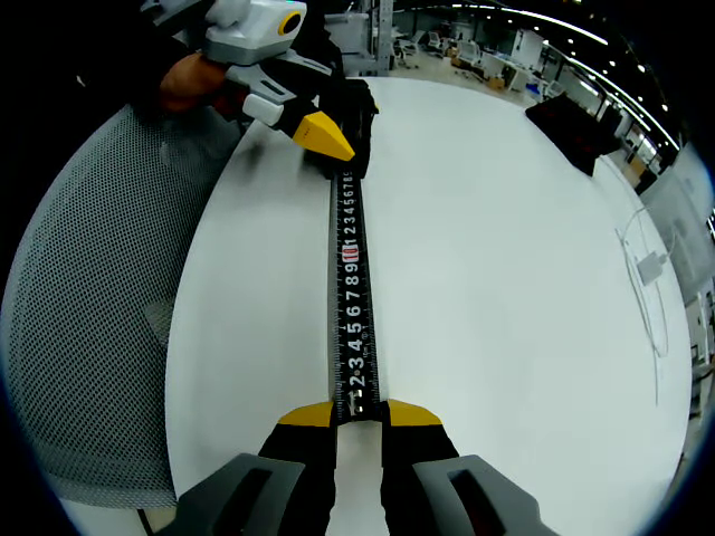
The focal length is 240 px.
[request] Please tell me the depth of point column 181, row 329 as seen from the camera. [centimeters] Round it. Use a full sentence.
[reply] From the viewpoint of this photo, point column 181, row 329 is 14 cm away.
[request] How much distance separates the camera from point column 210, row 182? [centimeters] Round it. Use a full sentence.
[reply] The distance from the camera to point column 210, row 182 is 22 cm.
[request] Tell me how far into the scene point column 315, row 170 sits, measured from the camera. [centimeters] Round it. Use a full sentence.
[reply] The distance from the camera to point column 315, row 170 comes out to 21 cm.
